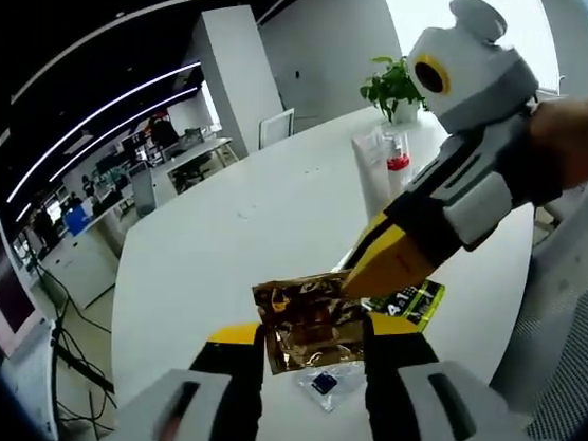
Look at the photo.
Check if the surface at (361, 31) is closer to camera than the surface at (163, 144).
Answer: Yes
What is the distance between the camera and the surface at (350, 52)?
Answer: 216 cm
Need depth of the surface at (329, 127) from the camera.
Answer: 118 cm
